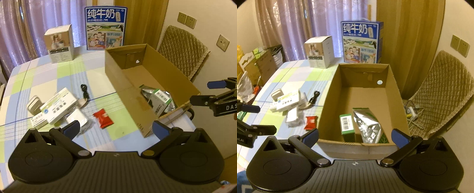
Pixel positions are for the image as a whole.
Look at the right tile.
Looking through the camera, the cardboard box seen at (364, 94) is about 49 centimeters away.
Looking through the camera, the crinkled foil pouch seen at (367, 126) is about 34 centimeters away.
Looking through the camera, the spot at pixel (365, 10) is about 103 centimeters away.
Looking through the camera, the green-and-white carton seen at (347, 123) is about 26 centimeters away.
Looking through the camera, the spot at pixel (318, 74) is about 62 centimeters away.
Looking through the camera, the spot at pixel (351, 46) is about 59 centimeters away.
